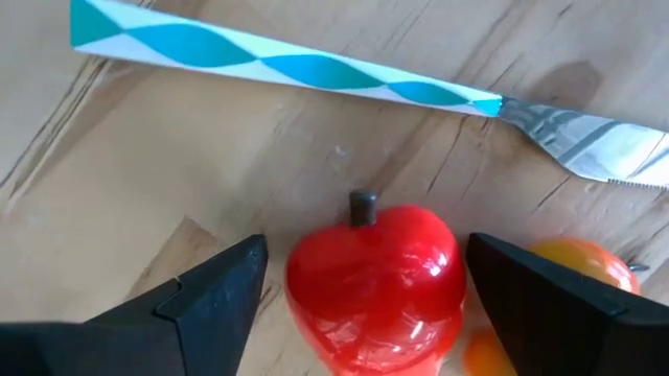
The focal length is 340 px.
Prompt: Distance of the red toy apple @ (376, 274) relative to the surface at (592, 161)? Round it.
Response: Close to 7 centimeters.

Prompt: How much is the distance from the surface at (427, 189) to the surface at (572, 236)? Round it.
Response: About 5 centimeters apart.

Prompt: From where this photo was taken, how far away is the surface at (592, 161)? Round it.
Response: That's 9 centimeters.

